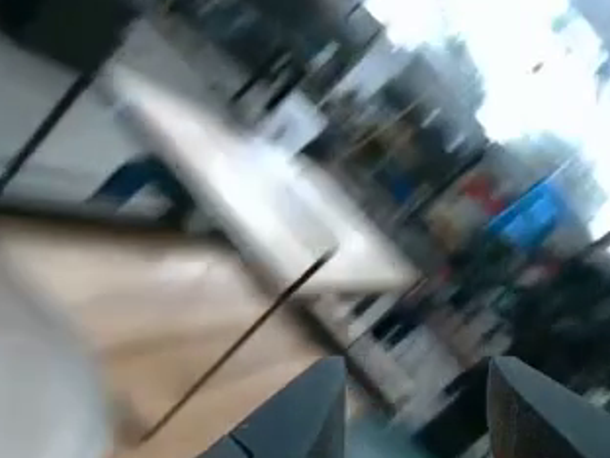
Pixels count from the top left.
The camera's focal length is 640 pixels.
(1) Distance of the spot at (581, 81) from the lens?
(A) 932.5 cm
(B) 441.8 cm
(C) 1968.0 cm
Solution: (B)
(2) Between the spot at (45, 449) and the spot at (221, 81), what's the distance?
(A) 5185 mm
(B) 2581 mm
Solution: (A)
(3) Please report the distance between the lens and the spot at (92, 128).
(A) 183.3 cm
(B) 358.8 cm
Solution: (B)
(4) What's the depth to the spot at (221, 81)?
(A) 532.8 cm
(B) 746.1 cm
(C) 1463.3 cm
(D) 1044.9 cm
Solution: (A)
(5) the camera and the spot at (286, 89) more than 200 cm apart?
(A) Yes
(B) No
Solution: (A)
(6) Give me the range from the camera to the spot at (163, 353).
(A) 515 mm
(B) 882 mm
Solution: (A)
